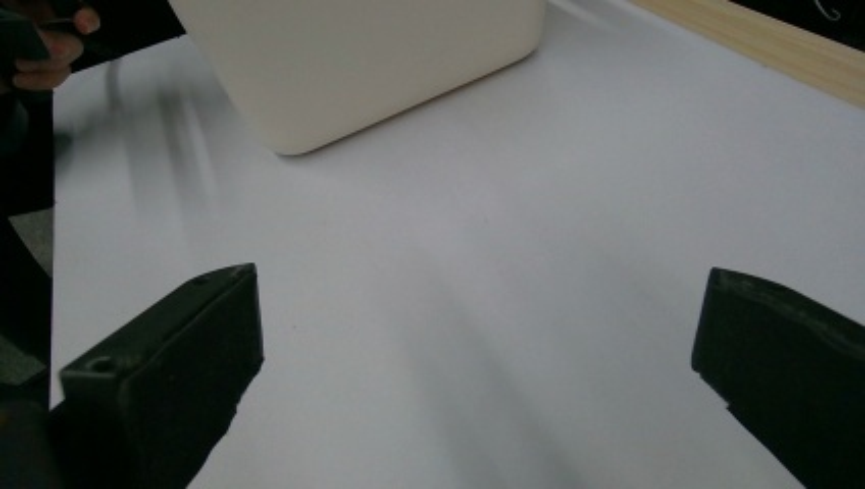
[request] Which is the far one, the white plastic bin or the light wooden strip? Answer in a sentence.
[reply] For the white plastic bin versus the light wooden strip, the deeper object is the light wooden strip.
